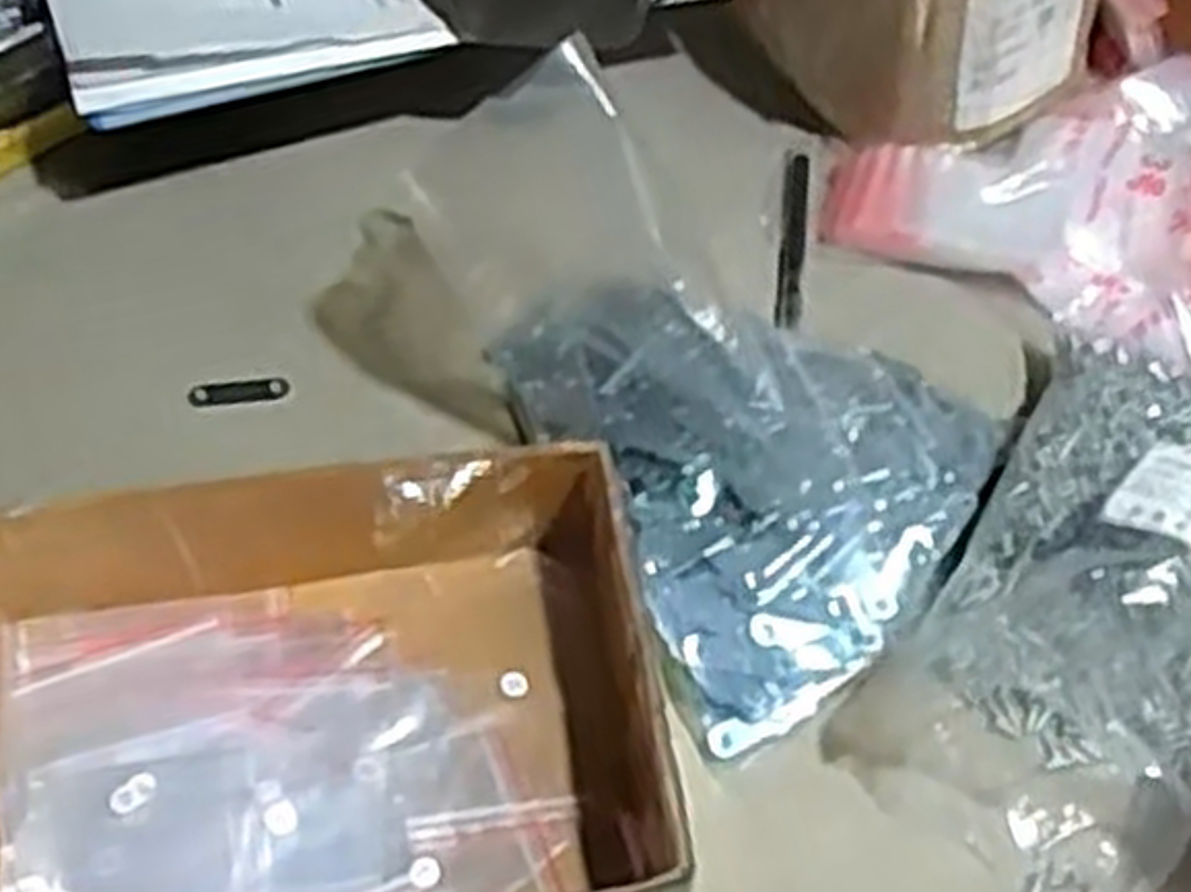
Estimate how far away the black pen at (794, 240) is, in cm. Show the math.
Opposite edges: (799, 150), (788, 329)
True size across the line of sight ≈ 8.6 cm
Size in the image = √((799 − 788)² + (329 − 150)²) = 179 px
Focal length ≈ 1570 px
Distance from the camera = focal length × true size ÷ size in the image = 1570 × 8.6 ÷ 179 = 75.4 cm
